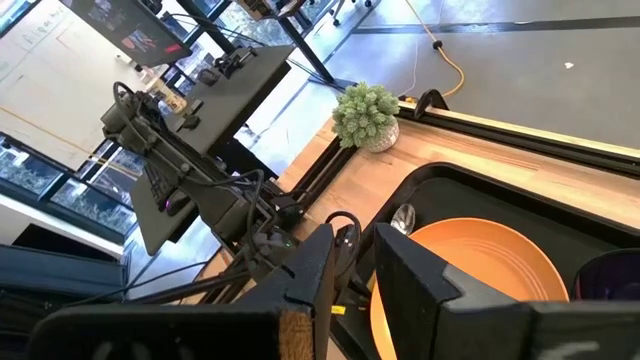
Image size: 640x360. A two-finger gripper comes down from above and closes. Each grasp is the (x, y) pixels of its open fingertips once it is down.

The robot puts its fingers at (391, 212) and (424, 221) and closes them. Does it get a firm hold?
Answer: No

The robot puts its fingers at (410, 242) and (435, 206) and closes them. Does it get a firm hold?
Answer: No

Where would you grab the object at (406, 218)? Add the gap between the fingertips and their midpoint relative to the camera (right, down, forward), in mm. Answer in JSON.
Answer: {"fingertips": [[399, 229], [418, 205]], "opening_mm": 55, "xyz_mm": [146, 66, 579]}

